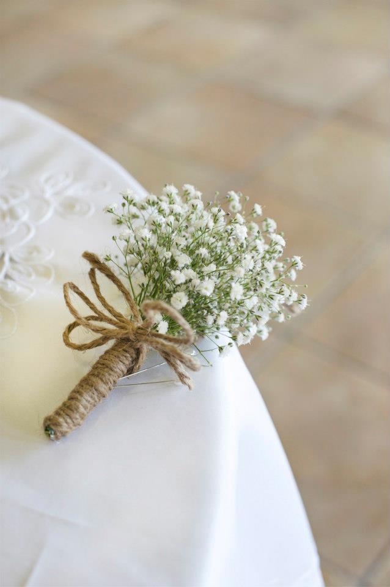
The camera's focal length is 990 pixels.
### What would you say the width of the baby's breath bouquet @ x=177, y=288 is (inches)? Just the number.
2.8

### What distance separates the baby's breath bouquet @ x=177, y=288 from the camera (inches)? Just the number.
14.5

